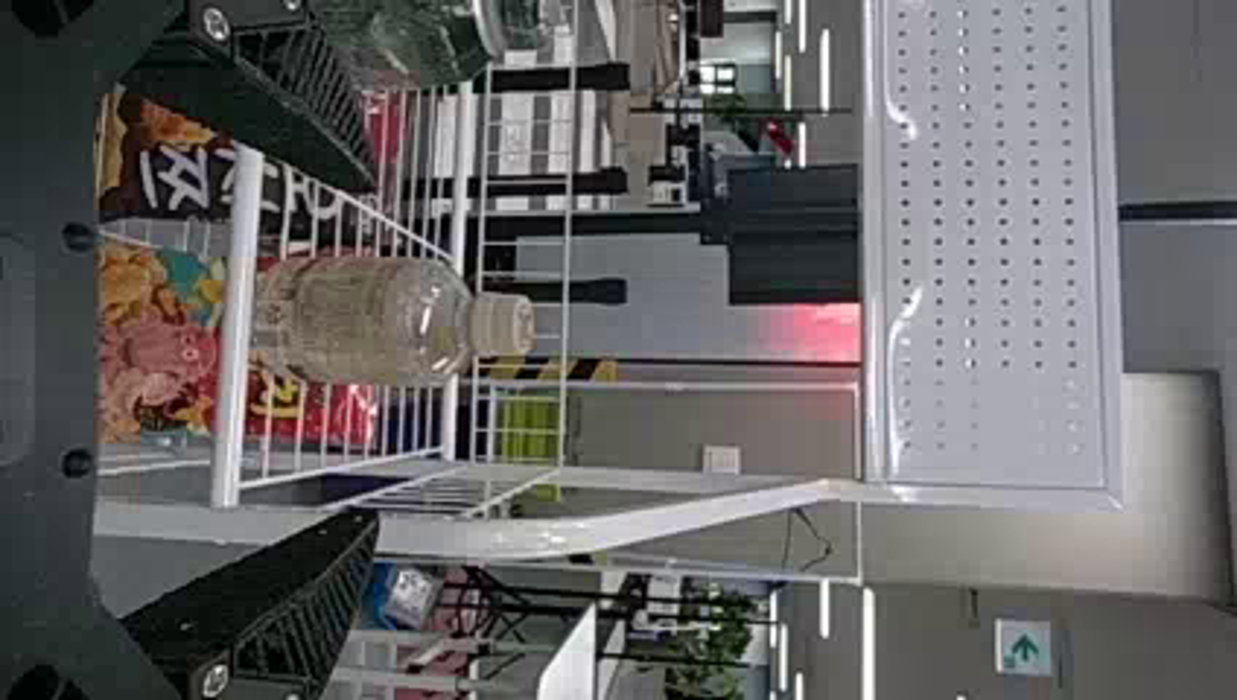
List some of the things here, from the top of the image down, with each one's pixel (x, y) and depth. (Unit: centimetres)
1. white perforated metal panel: [993, 313]; 49.1 cm
2. clear plastic bottle: [336, 319]; 29.0 cm
3. green exit sign: [1022, 646]; 270.7 cm

